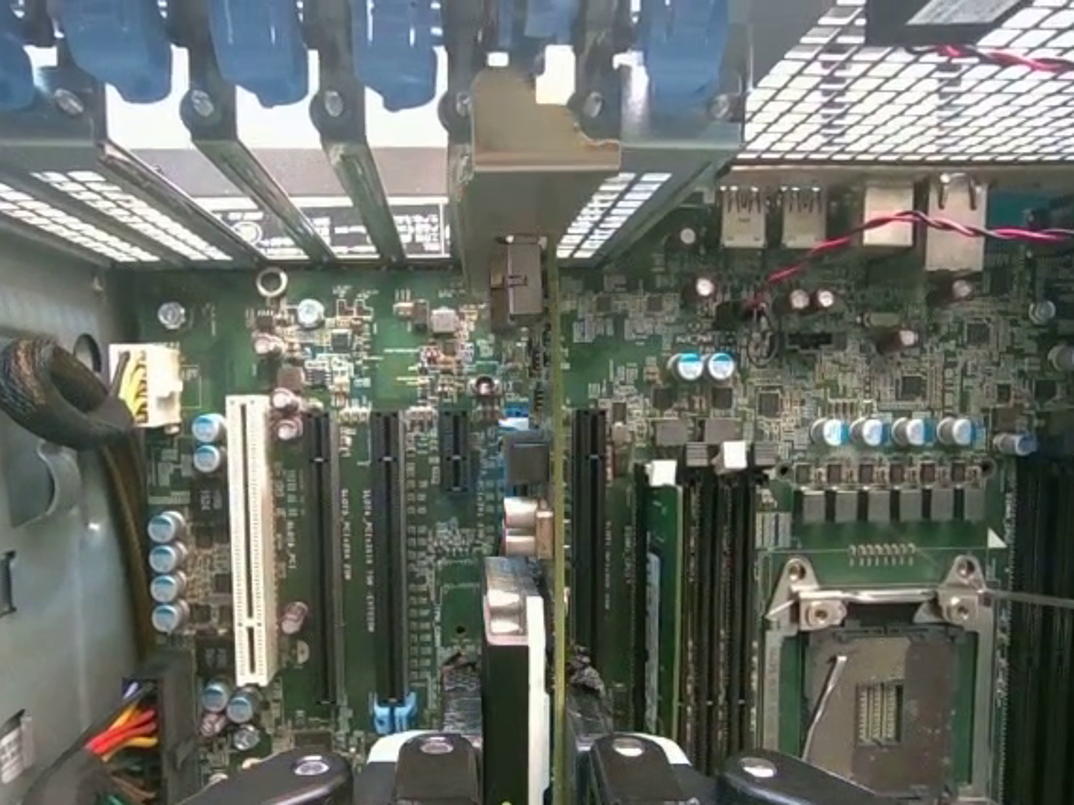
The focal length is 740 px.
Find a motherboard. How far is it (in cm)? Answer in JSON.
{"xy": [794, 450], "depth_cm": 23.3}
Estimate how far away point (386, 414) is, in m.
0.223
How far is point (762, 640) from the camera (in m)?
0.236
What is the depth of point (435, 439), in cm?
23.0
